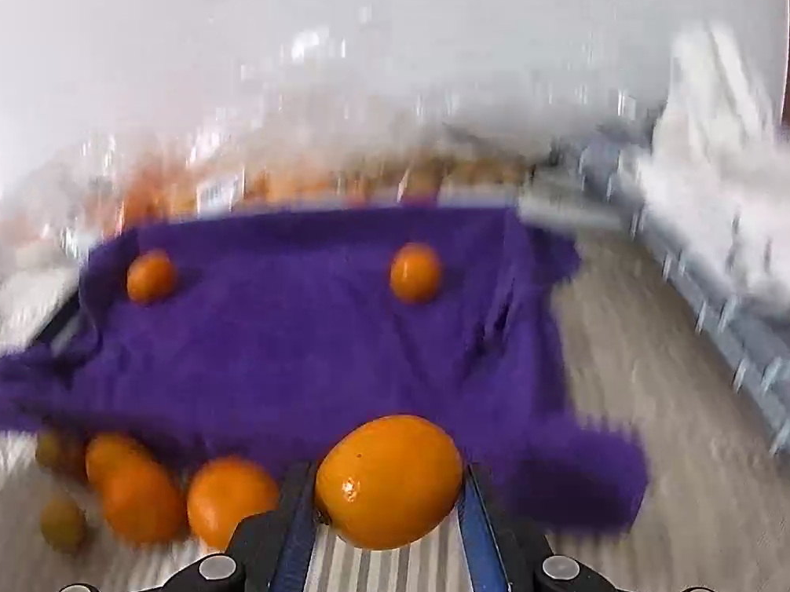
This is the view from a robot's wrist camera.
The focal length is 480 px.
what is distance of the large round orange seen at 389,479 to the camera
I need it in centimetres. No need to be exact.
10
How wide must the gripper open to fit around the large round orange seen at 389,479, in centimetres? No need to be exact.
3
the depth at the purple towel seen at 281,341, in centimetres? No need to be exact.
29
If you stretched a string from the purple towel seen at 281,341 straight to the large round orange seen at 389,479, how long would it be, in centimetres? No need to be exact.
20
